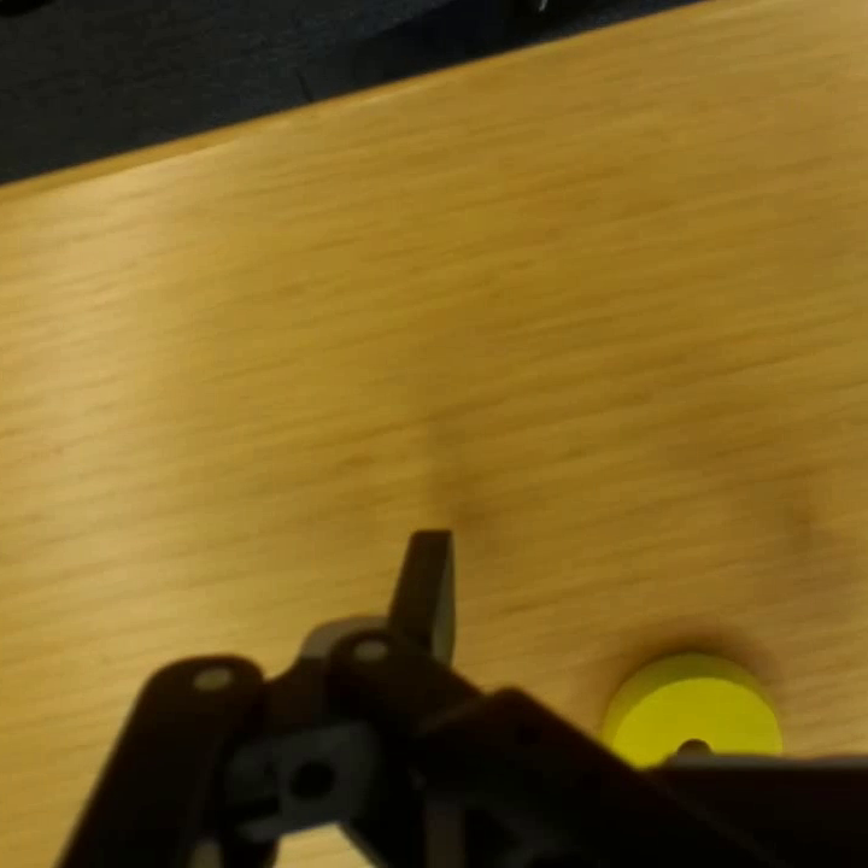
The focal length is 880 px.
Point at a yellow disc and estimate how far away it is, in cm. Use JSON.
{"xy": [693, 705], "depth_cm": 17.6}
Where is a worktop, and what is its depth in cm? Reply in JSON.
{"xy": [597, 303], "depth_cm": 16.5}
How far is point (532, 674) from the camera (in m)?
0.184
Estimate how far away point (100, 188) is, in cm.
15.5
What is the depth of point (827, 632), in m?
0.185
